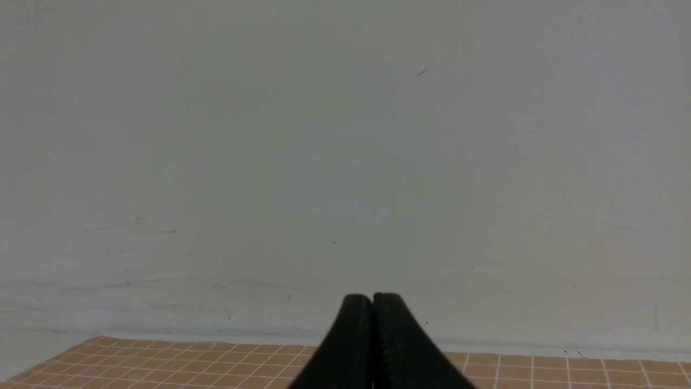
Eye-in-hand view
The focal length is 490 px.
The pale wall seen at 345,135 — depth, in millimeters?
Looks like 406 mm.
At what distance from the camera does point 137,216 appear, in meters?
Its depth is about 0.453 m.
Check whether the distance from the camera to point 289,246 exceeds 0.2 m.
Yes.
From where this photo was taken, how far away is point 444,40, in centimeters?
Roughly 38.0 cm.
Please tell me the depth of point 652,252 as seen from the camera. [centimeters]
Close to 37.2 cm.
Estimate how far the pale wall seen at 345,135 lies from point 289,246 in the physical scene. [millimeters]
Roughly 109 mm.
